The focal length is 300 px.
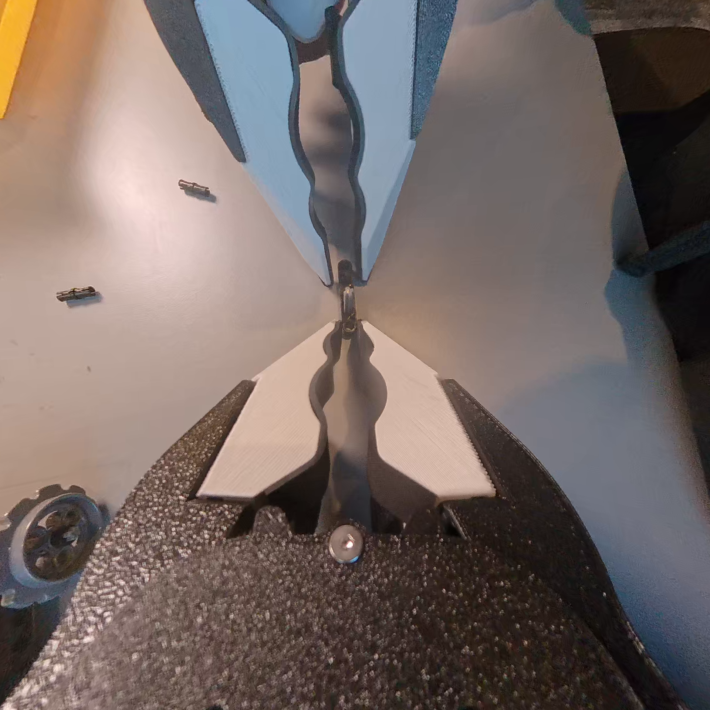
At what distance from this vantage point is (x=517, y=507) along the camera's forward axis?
0.062 m

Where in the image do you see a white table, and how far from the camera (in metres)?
[480,238], 0.171 metres

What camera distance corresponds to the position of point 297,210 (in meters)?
0.125

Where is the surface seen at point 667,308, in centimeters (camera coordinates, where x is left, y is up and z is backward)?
(-17.1, 2.5, -16.2)

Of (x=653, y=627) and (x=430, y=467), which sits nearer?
(x=430, y=467)

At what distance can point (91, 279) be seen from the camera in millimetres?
158

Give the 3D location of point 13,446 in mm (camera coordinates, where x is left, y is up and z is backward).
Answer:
(161, -43, -140)

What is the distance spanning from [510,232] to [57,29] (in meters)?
0.311

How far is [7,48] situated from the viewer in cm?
17.2

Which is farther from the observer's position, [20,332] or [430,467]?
[20,332]

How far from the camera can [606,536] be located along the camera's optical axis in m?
0.141

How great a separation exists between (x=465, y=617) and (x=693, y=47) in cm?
51.6

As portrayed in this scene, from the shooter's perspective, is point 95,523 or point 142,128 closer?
point 95,523

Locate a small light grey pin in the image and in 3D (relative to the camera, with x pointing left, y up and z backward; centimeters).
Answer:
(348, 303), at (0.3, 2.6, -15.4)

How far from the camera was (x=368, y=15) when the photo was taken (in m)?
0.093

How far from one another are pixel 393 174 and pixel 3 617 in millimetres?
223

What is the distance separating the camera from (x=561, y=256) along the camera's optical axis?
0.170 m

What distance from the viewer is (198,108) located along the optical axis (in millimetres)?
182

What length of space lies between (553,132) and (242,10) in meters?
0.190
